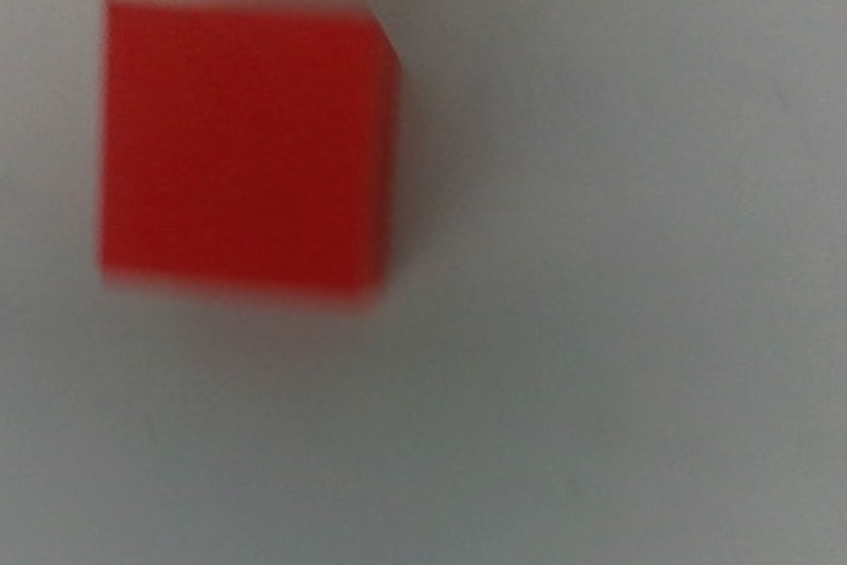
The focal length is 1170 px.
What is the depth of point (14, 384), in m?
0.280
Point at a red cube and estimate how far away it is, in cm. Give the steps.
Position in the image: (247, 161)
Endpoints: (237, 286), (255, 7)
Size in pixels = √((255 - 237)² + (286 - 7)²) = 280 px
Actual size ≈ 4.6 cm
Distance from the camera = focal length · actual size / size in pixels = 1170 · 4.6 / 280 = 19.2 cm
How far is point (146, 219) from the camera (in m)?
0.201
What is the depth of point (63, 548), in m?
0.286
